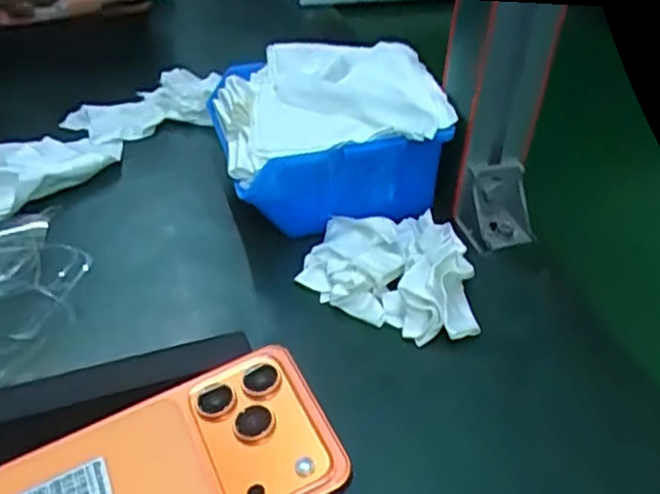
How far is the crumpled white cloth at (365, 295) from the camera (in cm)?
39.4
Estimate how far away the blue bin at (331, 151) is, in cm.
45.2
